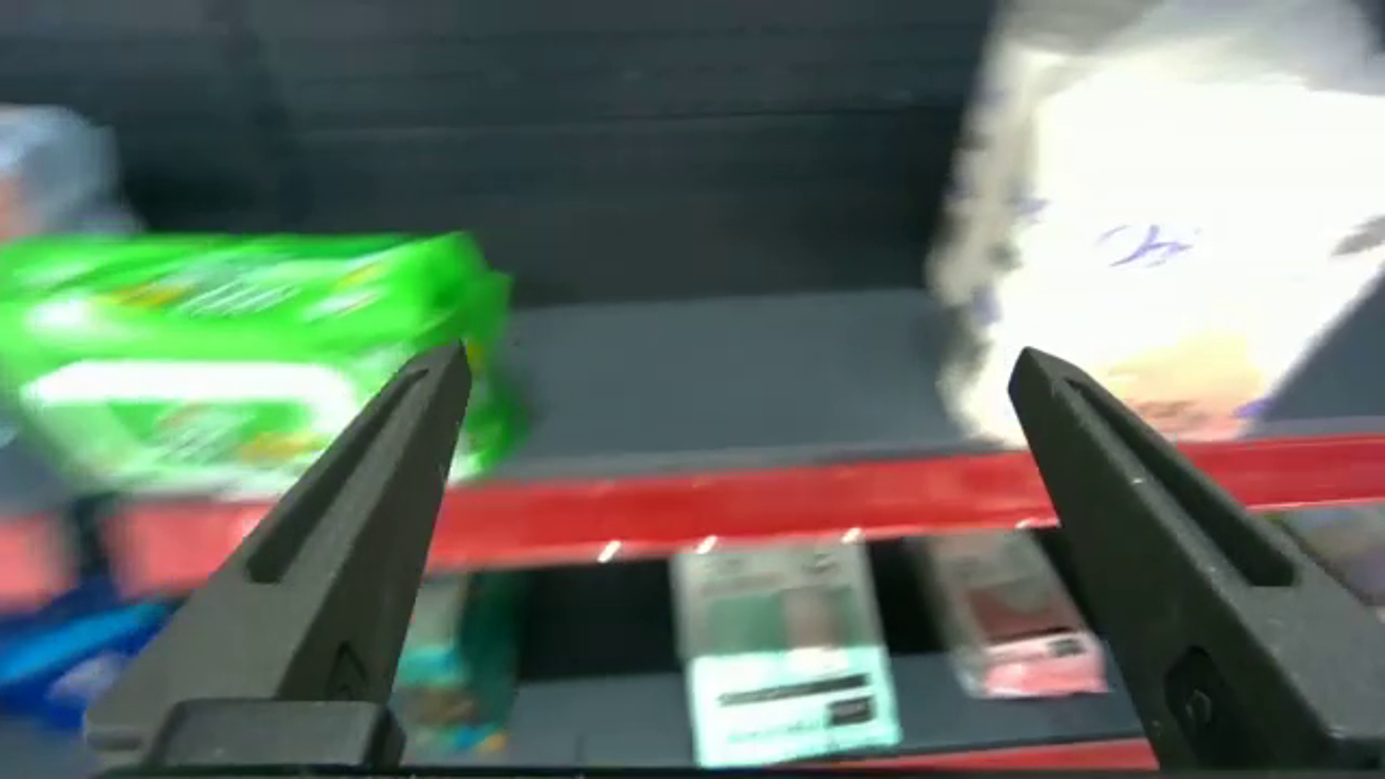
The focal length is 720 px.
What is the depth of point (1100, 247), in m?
0.280
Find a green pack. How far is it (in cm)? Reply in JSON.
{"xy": [239, 371], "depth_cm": 26.9}
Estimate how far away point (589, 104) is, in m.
0.518
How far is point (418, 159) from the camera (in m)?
0.534
